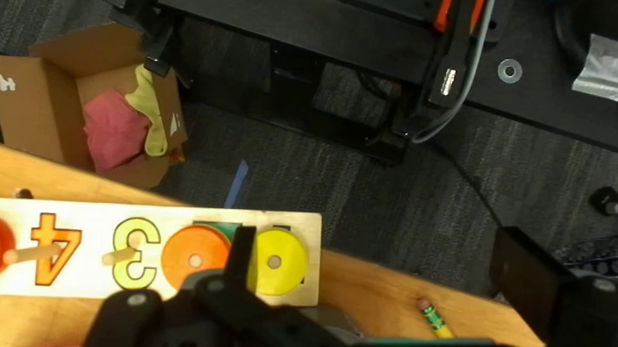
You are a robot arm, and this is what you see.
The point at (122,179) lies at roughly 96.2 cm from the camera.
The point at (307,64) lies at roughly 64.1 cm from the camera.
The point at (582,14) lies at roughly 35.8 cm from the camera.
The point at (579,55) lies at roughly 35.6 cm from the camera.
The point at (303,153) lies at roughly 119.7 cm from the camera.
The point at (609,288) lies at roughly 11.7 cm from the camera.
